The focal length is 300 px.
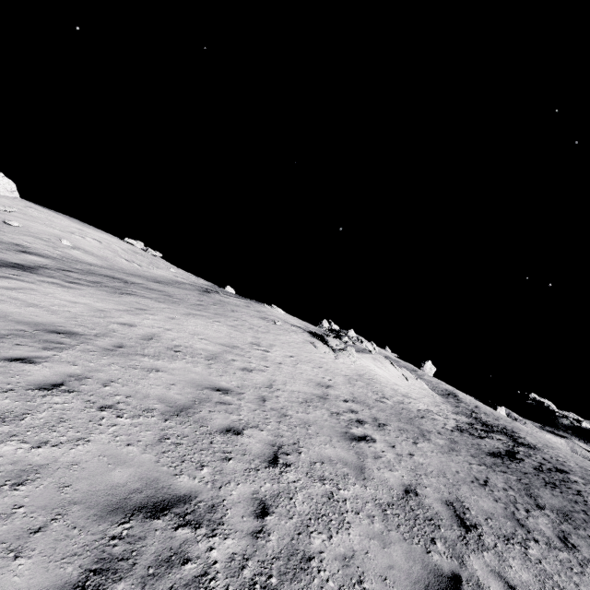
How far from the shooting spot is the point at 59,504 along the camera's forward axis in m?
3.16

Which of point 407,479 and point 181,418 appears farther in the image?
point 407,479

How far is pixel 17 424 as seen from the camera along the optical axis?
3.99 metres

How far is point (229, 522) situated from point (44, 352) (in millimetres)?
5215

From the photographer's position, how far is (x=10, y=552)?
2.58 metres

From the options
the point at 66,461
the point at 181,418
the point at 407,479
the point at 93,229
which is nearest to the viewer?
the point at 66,461

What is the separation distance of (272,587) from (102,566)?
1.72 metres

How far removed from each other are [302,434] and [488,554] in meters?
3.95

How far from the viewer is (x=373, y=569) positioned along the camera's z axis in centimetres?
394

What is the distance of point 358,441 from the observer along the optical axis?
8094 mm

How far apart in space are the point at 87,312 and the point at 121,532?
7968mm

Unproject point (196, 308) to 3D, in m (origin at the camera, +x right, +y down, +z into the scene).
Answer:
(-5.07, 0.69, 15.24)

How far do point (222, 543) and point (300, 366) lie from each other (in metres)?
9.95

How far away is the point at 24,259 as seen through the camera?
490 inches

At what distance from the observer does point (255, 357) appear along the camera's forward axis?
38.8 ft

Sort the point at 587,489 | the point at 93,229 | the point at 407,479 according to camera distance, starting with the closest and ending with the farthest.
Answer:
the point at 407,479 < the point at 587,489 < the point at 93,229

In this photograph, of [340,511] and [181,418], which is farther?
[181,418]

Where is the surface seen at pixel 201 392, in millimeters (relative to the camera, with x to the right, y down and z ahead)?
(-2285, 2375, 7203)

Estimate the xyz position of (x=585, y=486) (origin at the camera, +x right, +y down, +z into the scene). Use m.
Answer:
(12.49, 8.21, 12.66)

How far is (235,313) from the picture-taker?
17047 mm

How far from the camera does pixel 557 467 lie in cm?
1446

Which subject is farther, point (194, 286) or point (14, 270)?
point (194, 286)

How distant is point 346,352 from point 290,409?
10277 millimetres
